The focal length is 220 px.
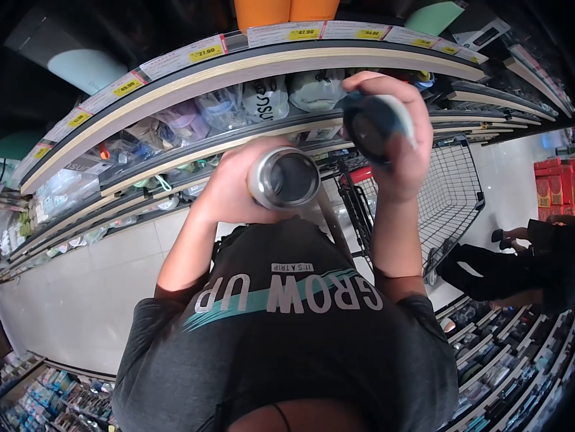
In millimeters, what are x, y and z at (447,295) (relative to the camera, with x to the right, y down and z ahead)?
(1536, 719, 1591)

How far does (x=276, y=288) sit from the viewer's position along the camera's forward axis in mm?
244

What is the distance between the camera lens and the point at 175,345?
16.9cm

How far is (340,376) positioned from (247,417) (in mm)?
84

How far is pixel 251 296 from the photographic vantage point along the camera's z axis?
22.5 cm

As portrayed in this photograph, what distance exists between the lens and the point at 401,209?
0.23 m

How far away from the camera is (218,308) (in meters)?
0.20

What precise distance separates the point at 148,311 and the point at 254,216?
207 millimetres

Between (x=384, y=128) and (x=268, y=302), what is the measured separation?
0.646 feet

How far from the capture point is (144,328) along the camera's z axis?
21.6cm

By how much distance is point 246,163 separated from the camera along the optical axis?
0.23 m

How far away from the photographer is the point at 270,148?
221 millimetres

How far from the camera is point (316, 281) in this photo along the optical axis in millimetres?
257

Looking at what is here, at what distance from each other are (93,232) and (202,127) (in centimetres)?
137.1

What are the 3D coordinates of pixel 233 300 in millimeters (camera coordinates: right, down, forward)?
(-56, 88, 215)

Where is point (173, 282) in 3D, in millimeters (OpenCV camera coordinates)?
(-179, 105, 305)
